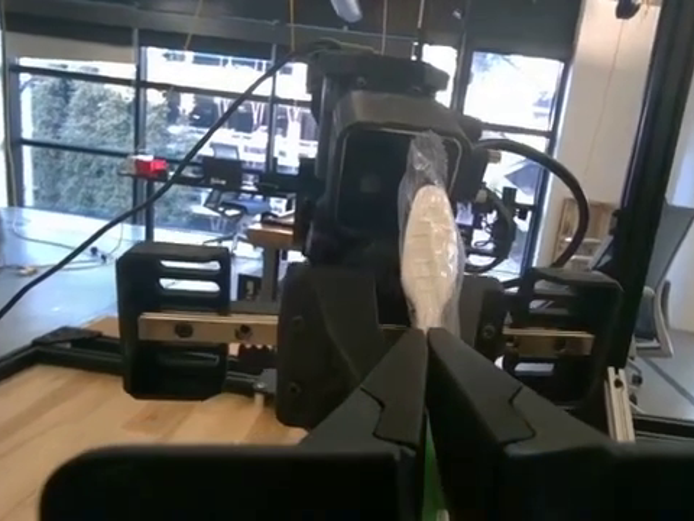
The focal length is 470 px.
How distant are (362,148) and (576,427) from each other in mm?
128

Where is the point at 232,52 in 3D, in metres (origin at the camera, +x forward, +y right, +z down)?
(4.200, -0.996, -1.817)

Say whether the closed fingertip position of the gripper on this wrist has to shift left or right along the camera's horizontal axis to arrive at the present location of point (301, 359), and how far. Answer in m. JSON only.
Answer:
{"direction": "left", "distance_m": 0.034}

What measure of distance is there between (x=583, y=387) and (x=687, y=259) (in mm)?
4447

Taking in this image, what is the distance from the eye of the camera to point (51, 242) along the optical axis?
14.138ft

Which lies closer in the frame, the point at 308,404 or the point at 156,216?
the point at 308,404

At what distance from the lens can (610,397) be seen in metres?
0.521

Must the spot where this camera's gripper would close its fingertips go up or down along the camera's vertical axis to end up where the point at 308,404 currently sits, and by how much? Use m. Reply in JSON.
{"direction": "down", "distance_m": 0.028}

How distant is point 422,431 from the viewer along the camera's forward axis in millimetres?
65

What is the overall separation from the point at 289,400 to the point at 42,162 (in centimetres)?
551.8

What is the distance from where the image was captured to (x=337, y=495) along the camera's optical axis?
0.116ft

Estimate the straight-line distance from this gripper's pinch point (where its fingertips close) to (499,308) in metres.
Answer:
0.064

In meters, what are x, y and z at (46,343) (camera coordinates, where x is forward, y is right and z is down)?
(0.671, -0.409, 0.114)

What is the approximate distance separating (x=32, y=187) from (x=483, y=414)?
570.8cm

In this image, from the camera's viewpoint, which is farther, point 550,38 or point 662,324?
point 550,38

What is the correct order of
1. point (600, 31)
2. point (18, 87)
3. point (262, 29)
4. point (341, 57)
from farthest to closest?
point (18, 87) → point (262, 29) → point (600, 31) → point (341, 57)

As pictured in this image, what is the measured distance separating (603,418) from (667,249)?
1.997 meters

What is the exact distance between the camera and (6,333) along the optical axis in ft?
8.821

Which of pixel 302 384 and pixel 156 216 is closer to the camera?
pixel 302 384

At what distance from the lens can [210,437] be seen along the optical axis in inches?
20.56

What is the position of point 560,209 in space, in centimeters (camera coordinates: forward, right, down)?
(390.4, 184.7, -44.3)

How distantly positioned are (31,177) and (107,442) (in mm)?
5233

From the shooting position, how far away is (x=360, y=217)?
0.179 meters

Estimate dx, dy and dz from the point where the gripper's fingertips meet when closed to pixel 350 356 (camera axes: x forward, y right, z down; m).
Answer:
(0.031, -0.018, 0.008)

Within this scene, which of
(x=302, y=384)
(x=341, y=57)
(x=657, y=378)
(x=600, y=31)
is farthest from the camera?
(x=600, y=31)

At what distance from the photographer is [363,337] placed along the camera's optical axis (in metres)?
0.144

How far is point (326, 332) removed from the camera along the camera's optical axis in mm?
147
